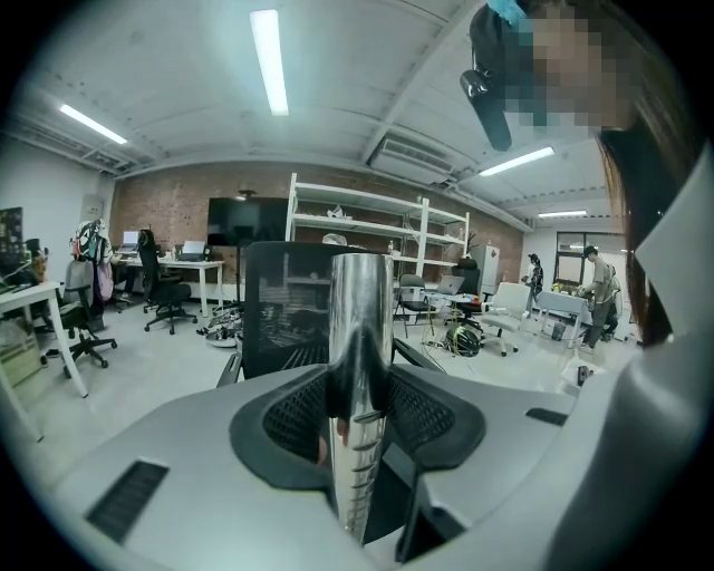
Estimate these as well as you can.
(1) State how much farther from the camera point (345, 222) is than point (269, 294). Tell me briefly.
Solution: Roughly 1.91 m farther from the camera.
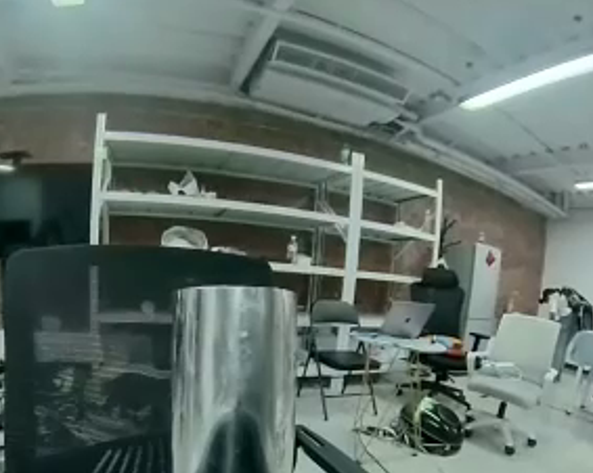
(2) State how much farther from the camera point (466, 155) is than point (327, 105). Tell me briefly.
Solution: Roughly 0.85 m farther from the camera.
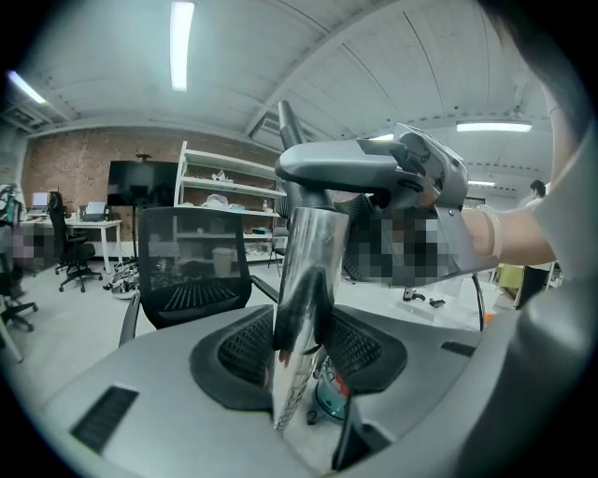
(3) State how much farther from the camera point (268, 157) is than point (231, 133). Tell me briefly.
Solution: Roughly 0.70 m farther from the camera.
